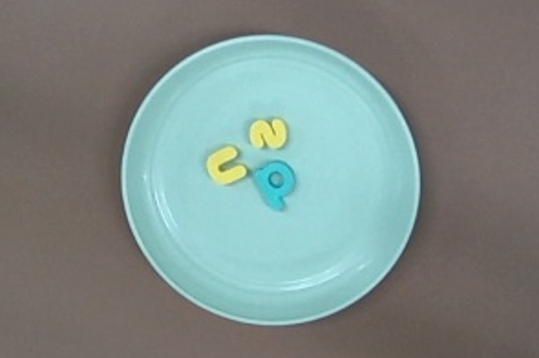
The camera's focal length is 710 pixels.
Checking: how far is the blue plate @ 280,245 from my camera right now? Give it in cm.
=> The depth of the blue plate @ 280,245 is 50.2 cm.
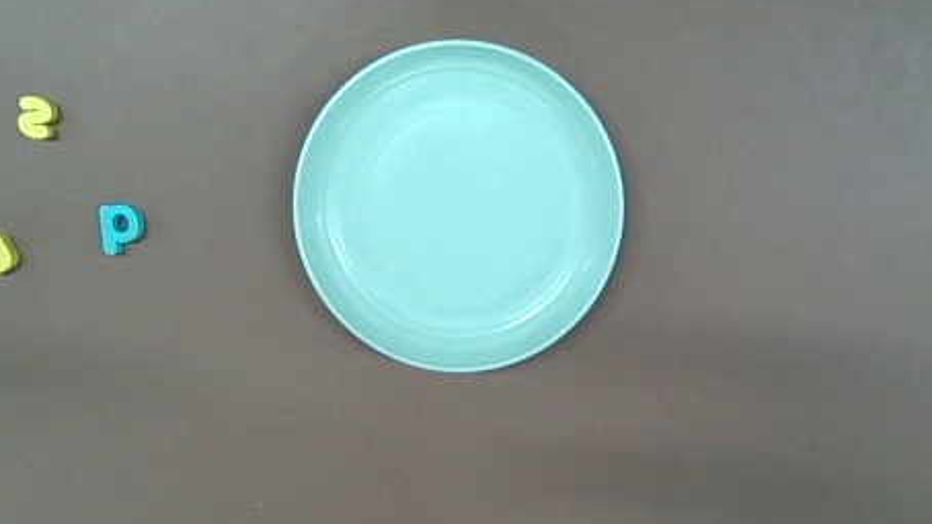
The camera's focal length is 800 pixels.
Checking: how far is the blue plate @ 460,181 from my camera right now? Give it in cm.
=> The depth of the blue plate @ 460,181 is 49.4 cm.
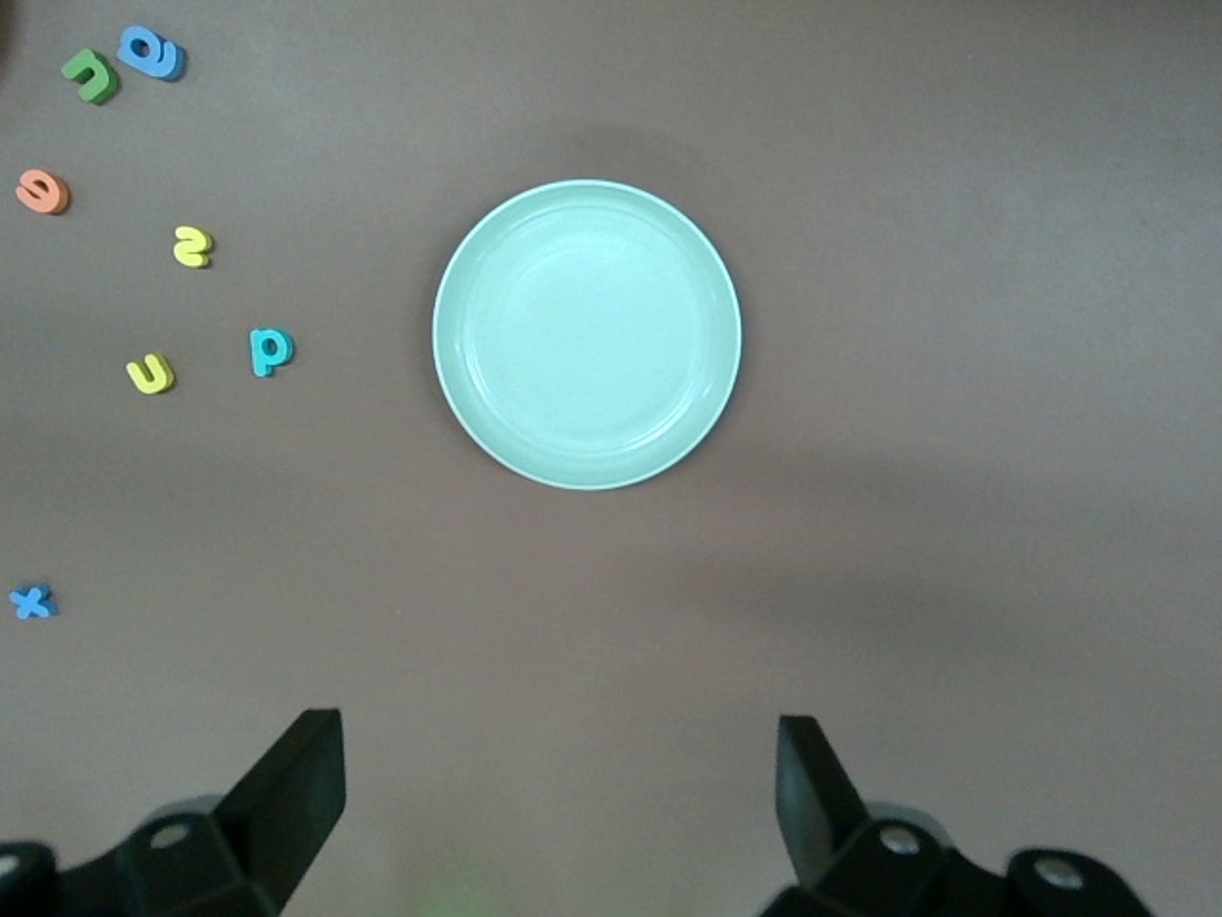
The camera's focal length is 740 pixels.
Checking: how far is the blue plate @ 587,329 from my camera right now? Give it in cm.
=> The depth of the blue plate @ 587,329 is 49.5 cm.
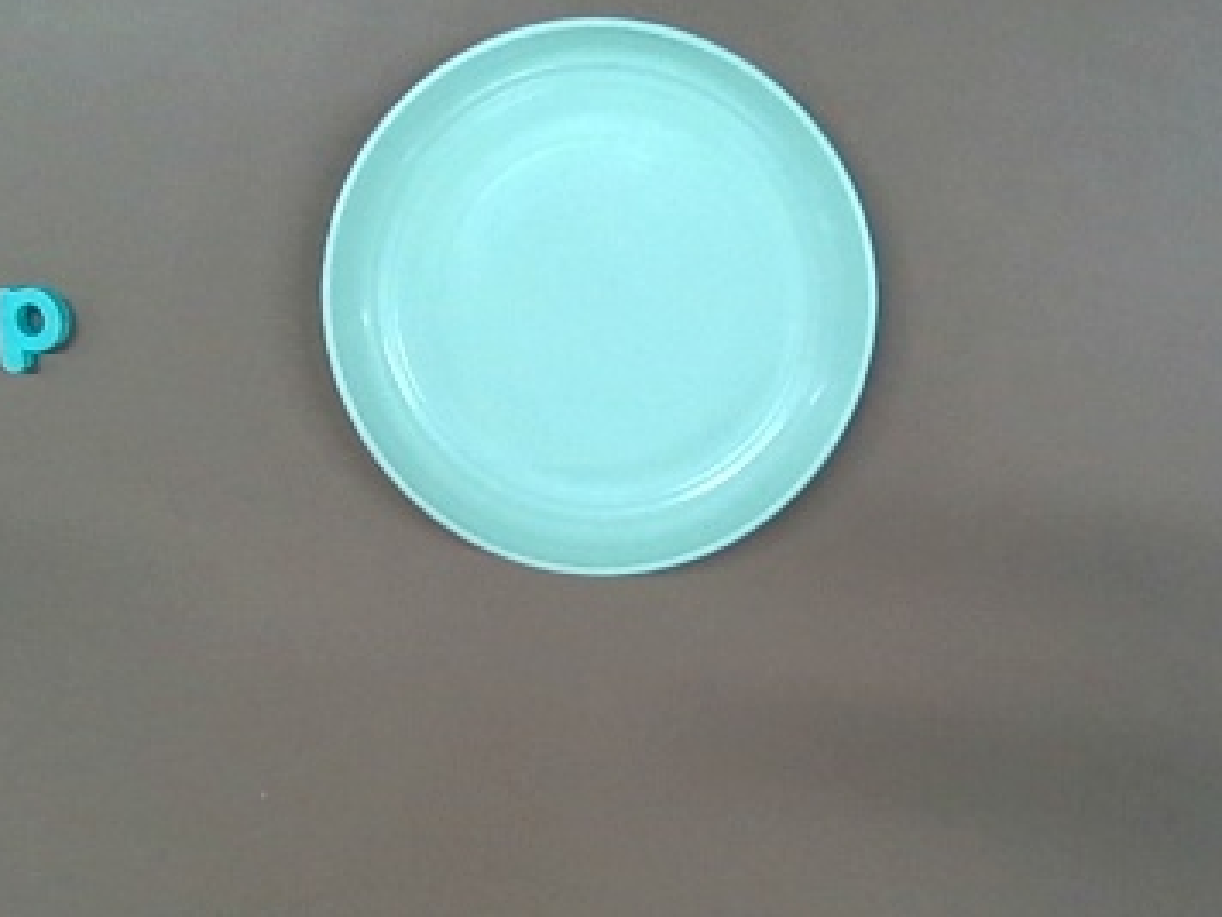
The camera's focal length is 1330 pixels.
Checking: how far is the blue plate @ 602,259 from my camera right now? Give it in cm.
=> The depth of the blue plate @ 602,259 is 49.3 cm.
